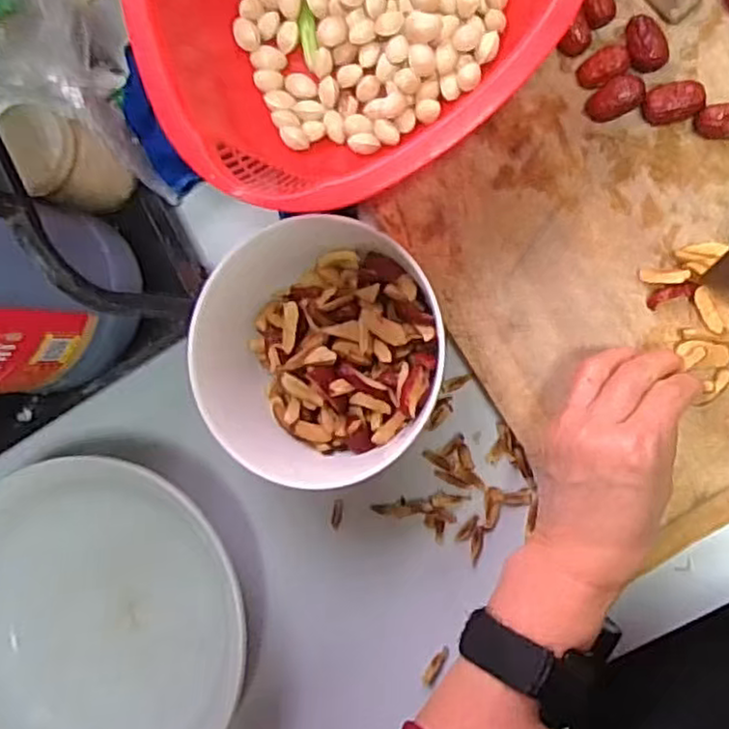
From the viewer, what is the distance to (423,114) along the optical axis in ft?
1.345

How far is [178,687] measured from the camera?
18.98 inches

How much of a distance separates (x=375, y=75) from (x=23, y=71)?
0.660 ft

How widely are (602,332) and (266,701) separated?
330mm

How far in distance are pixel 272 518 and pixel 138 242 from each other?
20.6cm

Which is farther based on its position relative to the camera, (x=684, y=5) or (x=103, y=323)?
(x=103, y=323)

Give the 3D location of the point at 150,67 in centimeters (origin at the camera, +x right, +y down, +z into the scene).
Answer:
(-10.7, -15.3, 36.2)

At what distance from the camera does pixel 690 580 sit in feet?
1.309

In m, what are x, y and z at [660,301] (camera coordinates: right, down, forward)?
(0.172, -0.036, 0.376)

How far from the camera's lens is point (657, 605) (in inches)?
15.72

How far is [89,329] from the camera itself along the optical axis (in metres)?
0.435

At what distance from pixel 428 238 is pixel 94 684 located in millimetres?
361

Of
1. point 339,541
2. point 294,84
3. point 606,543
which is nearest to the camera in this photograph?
point 606,543

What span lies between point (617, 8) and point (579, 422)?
0.820ft

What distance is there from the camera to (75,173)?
439 mm

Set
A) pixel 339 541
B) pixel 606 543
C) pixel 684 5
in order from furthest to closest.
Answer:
pixel 339 541
pixel 684 5
pixel 606 543

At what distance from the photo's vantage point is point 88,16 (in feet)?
1.485

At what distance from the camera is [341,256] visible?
0.430 meters

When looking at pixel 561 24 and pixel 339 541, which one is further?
pixel 339 541

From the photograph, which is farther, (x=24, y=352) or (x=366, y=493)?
(x=366, y=493)

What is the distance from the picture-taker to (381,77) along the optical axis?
412 mm

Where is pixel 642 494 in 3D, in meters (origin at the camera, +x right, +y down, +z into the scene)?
(0.133, 0.062, 0.317)

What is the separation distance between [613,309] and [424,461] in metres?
0.157
